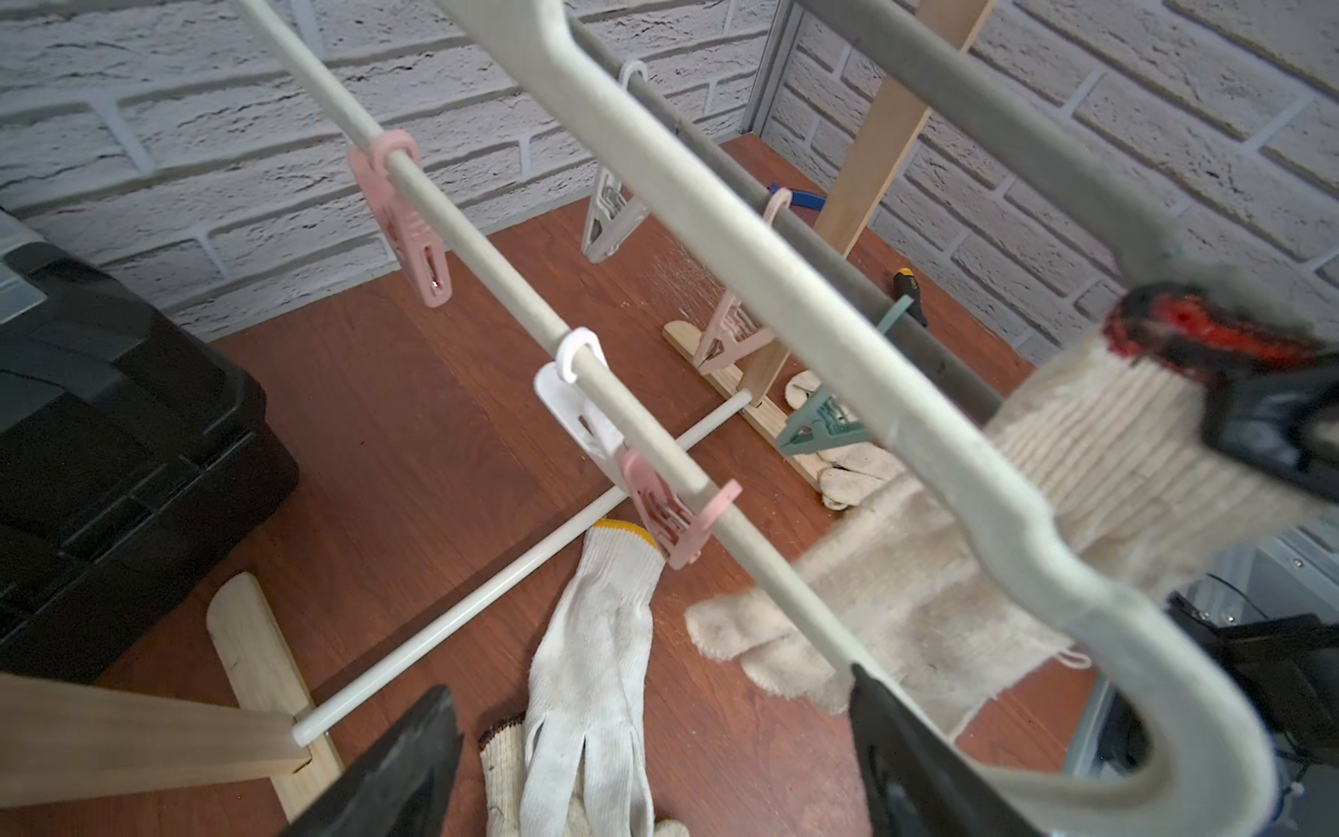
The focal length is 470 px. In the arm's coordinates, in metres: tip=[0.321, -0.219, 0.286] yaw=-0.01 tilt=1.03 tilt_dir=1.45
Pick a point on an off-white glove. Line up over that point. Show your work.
Off-white glove: pixel (1088, 464)
Going straight down, the gripper lands at: (591, 729)
Gap right in the image ≈ 0.098 m
Gap up in the image ≈ 0.044 m
Image right, in the arm's axes = (cos(yaw), sin(yaw)) = (cos(-0.01), sin(-0.01)) = (1.000, -0.010)
Image up, in the arm's axes = (-sin(yaw), cos(yaw)) = (0.010, 1.000)
Move = gap right * image right + gap up * image up = 0.098 * (1.000, -0.010) + 0.044 * (0.010, 1.000) = (0.098, 0.043) m
Target = tip + move = (0.321, -0.219) + (0.098, 0.043) = (0.419, -0.176) m
Length of the move = sqrt(0.098^2 + 0.043^2) = 0.107 m
Lined up already (within 0.02 m)? 0.107 >= 0.02, so no
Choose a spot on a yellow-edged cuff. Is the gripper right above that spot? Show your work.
Yellow-edged cuff: pixel (623, 546)
Going straight down, the gripper lands at: (591, 729)
Gap right in the image ≈ 0.017 m
Gap up in the image ≈ 0.117 m
Image right, in the arm's axes = (cos(yaw), sin(yaw)) = (cos(-0.01), sin(-0.01)) = (1.000, -0.010)
Image up, in the arm's axes = (-sin(yaw), cos(yaw)) = (0.010, 1.000)
Move = gap right * image right + gap up * image up = 0.017 * (1.000, -0.010) + 0.117 * (0.010, 1.000) = (0.018, 0.117) m
Target = tip + move = (0.321, -0.219) + (0.018, 0.117) = (0.339, -0.102) m
Length of the move = sqrt(0.018^2 + 0.117^2) = 0.118 m
Lined up (within 0.02 m)? 0.118 >= 0.02, so no
